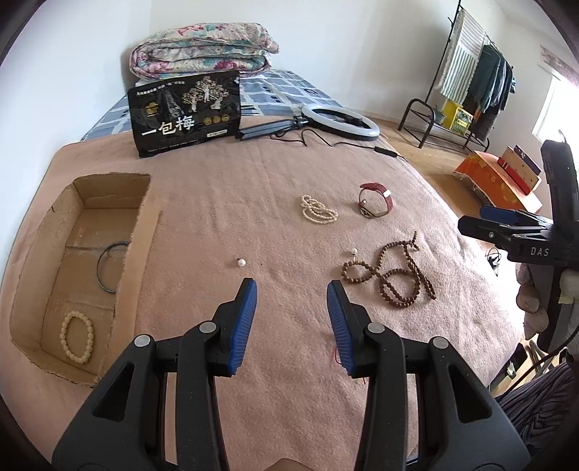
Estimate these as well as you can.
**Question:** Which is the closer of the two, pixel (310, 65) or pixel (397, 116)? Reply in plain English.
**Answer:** Pretty sure it's pixel (310, 65).

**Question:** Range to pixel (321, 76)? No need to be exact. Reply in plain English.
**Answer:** Somewhere near 1.4 m.

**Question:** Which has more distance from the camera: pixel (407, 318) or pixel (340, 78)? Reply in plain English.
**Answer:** Probably pixel (340, 78).

